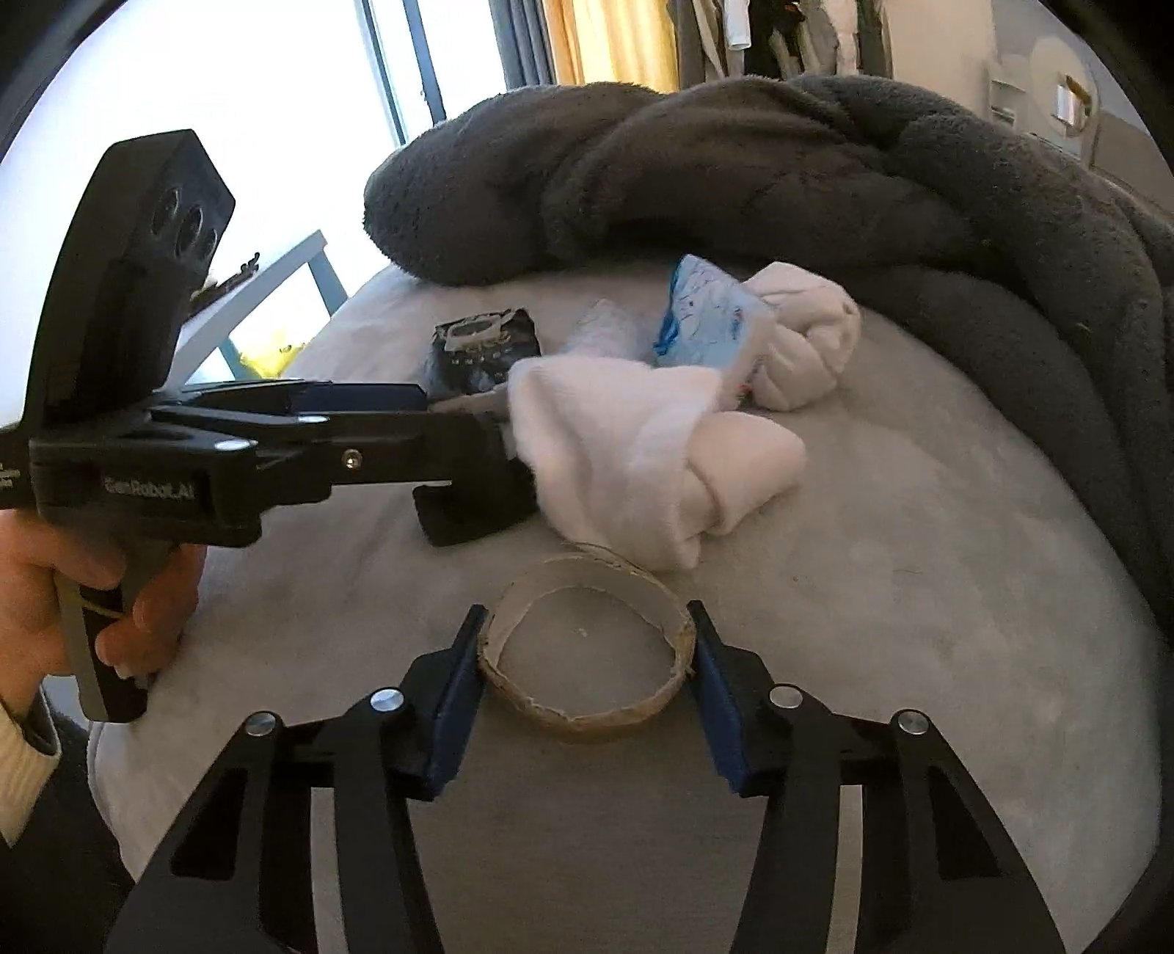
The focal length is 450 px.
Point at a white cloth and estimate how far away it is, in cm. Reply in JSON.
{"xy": [633, 455], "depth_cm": 11.0}
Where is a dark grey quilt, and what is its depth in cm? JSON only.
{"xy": [919, 197], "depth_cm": 17.8}
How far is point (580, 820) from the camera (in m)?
0.087
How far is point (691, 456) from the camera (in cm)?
11.2
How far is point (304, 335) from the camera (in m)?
1.064
